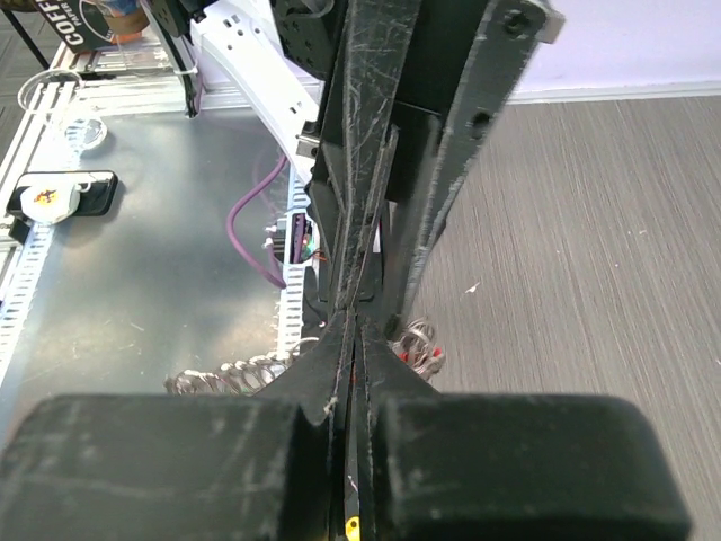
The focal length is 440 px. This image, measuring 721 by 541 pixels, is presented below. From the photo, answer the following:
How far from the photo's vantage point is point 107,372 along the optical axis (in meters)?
0.522

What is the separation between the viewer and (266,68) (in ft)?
1.453

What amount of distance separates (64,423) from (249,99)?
47.9cm

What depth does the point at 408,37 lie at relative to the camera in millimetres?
140

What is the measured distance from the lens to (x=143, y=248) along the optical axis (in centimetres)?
60.0

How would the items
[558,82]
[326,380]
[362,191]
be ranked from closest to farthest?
[326,380] → [362,191] → [558,82]

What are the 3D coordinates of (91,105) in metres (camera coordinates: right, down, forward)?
(-0.456, -0.278, 0.737)

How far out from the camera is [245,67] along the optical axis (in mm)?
438

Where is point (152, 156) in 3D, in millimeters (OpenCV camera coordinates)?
(-323, -176, 676)

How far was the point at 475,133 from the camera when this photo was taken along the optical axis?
0.500 ft

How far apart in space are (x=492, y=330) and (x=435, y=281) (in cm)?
9.2

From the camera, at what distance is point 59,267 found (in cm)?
59.3

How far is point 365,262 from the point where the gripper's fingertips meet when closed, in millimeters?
21

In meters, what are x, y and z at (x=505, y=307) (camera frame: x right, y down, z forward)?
(0.174, 0.045, 0.536)

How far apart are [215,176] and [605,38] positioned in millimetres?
628

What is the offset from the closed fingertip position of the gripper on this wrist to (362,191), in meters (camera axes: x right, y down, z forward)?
(0.003, -0.045, 0.000)

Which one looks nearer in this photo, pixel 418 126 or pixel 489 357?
pixel 418 126

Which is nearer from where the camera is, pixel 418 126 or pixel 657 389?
pixel 418 126

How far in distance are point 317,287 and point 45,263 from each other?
0.380 m

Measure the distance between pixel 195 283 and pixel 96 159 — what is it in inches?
11.55

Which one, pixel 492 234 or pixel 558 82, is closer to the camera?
pixel 492 234

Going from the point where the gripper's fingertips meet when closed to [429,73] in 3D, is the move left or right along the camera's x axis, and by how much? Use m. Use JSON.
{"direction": "right", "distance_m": 0.026}

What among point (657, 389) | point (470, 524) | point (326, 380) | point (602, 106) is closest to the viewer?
point (470, 524)

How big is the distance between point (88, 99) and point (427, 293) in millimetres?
662

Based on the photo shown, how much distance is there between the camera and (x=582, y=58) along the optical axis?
2.295ft

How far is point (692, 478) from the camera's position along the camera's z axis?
17.40 inches

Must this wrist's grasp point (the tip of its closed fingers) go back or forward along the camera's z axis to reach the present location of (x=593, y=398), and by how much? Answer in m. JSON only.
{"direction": "back", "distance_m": 0.114}
